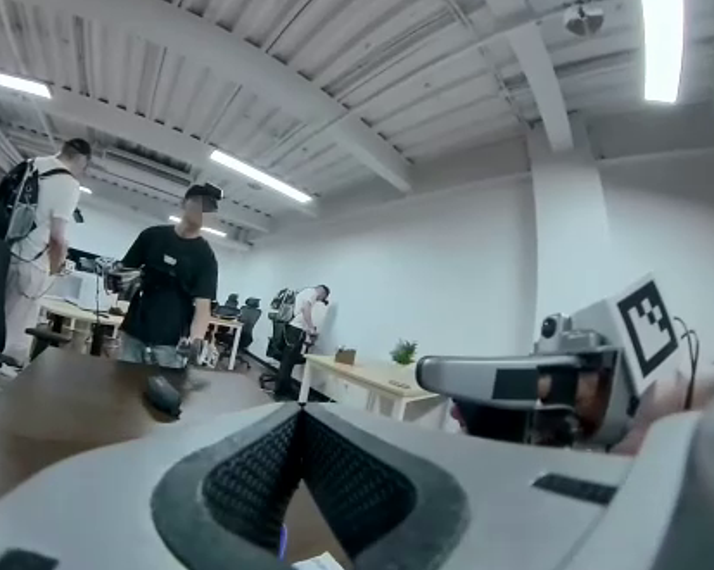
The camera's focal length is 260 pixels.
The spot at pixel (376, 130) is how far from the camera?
2.36m.
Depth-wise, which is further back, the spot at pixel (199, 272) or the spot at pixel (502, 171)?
The spot at pixel (502, 171).
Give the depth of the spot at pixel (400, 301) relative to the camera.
2.79m.
